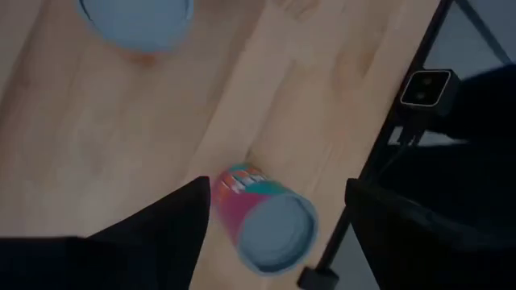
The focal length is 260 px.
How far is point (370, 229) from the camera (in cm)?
9.1
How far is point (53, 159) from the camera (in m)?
0.194
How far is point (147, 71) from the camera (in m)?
0.208
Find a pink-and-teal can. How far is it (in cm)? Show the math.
Position in the image: (271, 221)
Edge pixels: (239, 253), (281, 184)
Apparent size = sqrt((281 - 239)^2 + (253 - 184)^2) = 81 px
True size ≈ 5.8 cm
Distance from the camera = focal length * true size / apparent size = 260 * 5.8 / 81 = 18.6 cm
